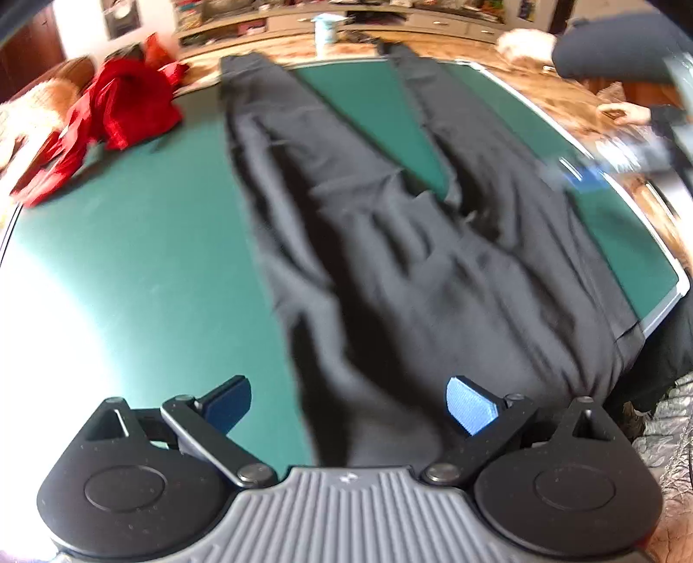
- Distance of point column 425, row 128 from the lens?
- 32.1 cm
- Which is at a greater distance from the camera, point column 527, row 319 or point column 539, row 394?
- point column 527, row 319
- Where along the depth axis is point column 73, row 291, counting from the camera?
- 21.0 cm
- From the camera, how far is point column 169, row 202?
- 26.0 cm
- Is point column 160, row 337 less than 10 cm out from the lens?
- no
- Can you tell how far point column 188, row 321 is from the camera?
- 20.5 cm
